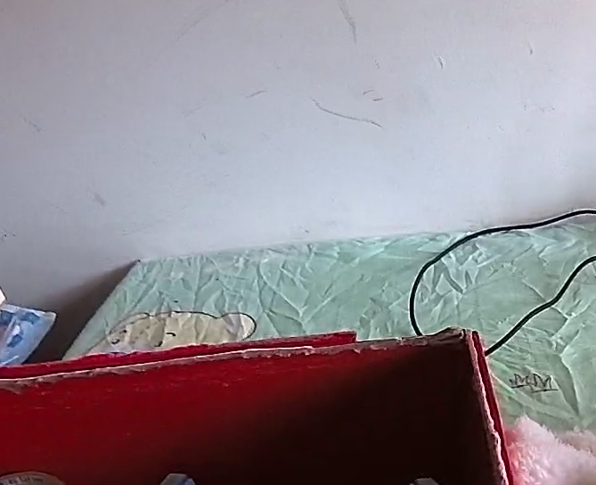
Estimate the real-world distance between the spot at pixel (152, 76) and the spot at pixel (75, 198). Best guess: 17.1 cm.
closer one? the spot at pixel (284, 419) / the spot at pixel (75, 198) The spot at pixel (284, 419) is closer to the camera.
How far away from the viewer does the spot at pixel (29, 70) sit? That's 65.6 cm.
Is the spot at pixel (521, 472) at a shallower depth than the spot at pixel (338, 300)? Answer yes or no. yes
Where along the depth axis is the spot at pixel (276, 75), counting from the camera? It's 62.9 cm away.
Report the depth value at the spot at pixel (152, 76). The depth is 64.5 cm.
